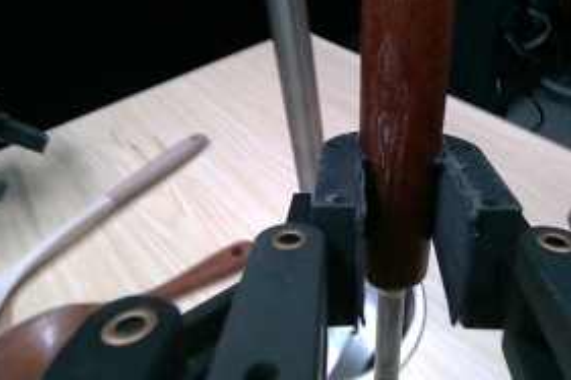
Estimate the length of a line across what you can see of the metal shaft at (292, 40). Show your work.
Actual span ≈ 1.7 cm
Endpoints: (275, 43), (309, 38)
Span in the image = √((309 − 275)² + (43 − 38)²) = 34 px
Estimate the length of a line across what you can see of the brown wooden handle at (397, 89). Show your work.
Actual span ≈ 1.6 cm
Endpoints: (361, 89), (445, 91)
Span in the image = √((445 − 361)² + (91 − 89)²) = 84 px
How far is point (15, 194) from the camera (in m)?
0.456
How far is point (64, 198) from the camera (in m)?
0.446
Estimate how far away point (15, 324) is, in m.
0.340
